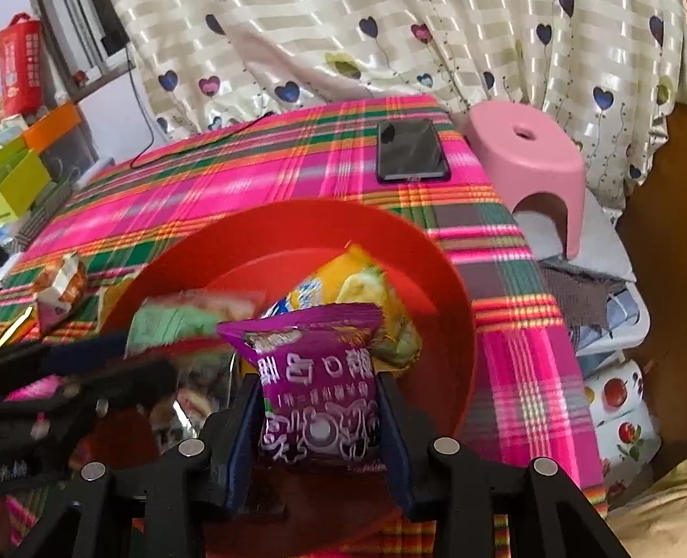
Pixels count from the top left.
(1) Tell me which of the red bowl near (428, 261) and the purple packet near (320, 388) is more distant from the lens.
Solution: The red bowl
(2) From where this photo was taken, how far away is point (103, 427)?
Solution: Approx. 13.8 centimeters
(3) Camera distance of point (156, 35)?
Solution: Approx. 46.8 centimeters
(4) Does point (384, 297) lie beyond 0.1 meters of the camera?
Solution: Yes
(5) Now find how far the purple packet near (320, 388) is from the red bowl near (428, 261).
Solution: Approx. 10.9 centimeters
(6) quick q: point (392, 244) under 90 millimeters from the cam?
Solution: No
